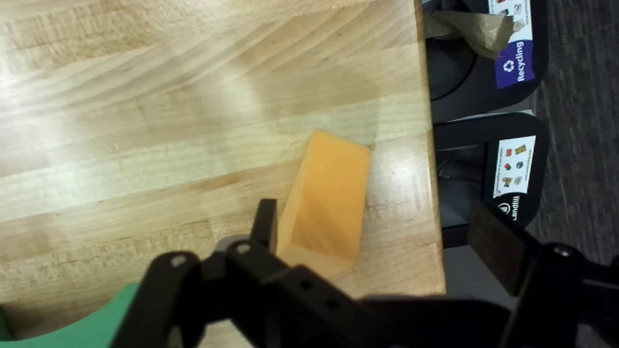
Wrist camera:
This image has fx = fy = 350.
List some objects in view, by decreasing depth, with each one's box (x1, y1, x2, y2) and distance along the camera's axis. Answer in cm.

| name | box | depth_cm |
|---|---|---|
| black recycling bin | [423, 0, 548, 124] | 70.5 |
| brown paper | [424, 11, 522, 59] | 64.4 |
| orange block | [276, 131, 370, 277] | 18.5 |

